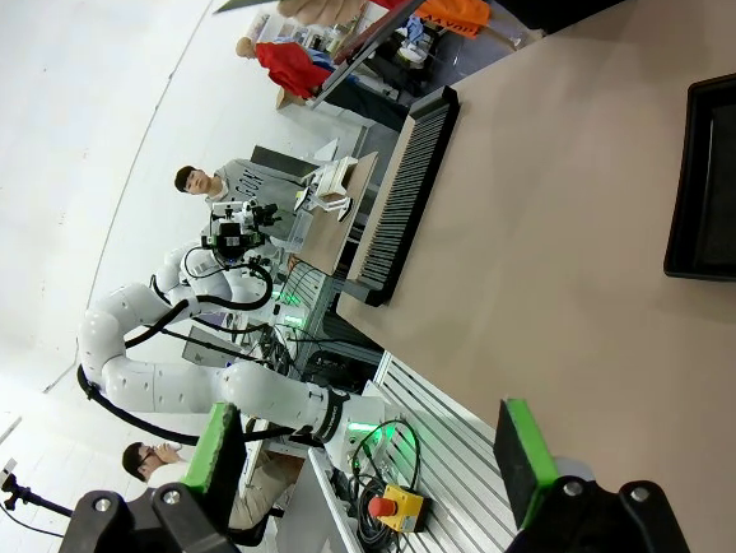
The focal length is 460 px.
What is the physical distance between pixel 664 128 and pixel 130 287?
1.090 metres

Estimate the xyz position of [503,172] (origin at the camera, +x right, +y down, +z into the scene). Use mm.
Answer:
(208, -159, 669)

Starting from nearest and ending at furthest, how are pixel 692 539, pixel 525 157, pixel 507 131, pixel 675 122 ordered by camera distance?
pixel 692 539, pixel 675 122, pixel 525 157, pixel 507 131

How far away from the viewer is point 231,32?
4455 mm

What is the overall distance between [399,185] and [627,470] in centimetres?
81.3

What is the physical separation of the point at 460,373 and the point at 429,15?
2.461 metres

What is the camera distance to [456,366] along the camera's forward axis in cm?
61.2

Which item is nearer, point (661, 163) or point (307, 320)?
point (661, 163)

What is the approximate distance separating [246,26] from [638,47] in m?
5.069

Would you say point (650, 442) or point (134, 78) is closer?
point (650, 442)

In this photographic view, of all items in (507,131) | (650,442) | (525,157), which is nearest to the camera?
(650,442)

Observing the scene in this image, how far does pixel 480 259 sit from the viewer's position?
651 mm

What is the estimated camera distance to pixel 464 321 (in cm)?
63.7

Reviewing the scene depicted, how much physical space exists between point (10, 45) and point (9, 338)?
3414 millimetres

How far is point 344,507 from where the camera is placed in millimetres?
1030

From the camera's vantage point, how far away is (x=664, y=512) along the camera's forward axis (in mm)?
77

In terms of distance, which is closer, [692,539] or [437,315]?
[692,539]

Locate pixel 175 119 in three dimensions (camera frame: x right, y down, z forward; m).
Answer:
(-2.076, -1.705, 4.452)

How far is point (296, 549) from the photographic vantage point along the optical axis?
112.1 cm

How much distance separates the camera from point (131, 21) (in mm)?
4029

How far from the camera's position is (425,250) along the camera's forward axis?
82.9 cm

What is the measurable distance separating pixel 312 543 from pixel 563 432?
0.904m

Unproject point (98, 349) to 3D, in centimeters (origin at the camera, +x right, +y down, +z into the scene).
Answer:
(-57.4, 15.6, 85.3)
